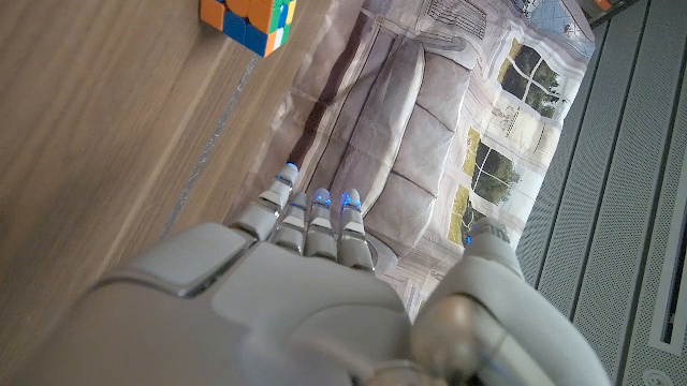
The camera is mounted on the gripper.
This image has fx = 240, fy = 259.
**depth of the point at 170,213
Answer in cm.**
About 29.7 cm.

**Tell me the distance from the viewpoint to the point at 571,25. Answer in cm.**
About 83.6 cm.

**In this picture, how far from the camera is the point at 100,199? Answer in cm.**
About 18.2 cm.

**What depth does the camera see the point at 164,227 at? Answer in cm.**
About 29.8 cm.

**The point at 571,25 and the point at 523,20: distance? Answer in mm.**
About 203 mm.

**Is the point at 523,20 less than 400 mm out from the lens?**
Nope.

